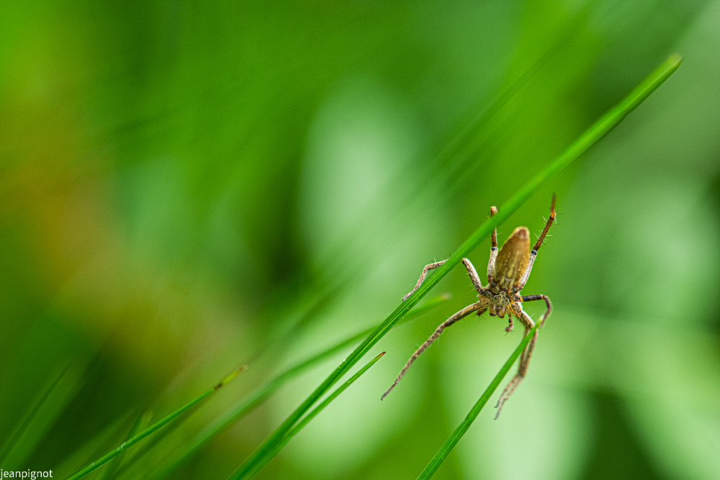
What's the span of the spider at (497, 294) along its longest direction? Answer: 1.1 inches.
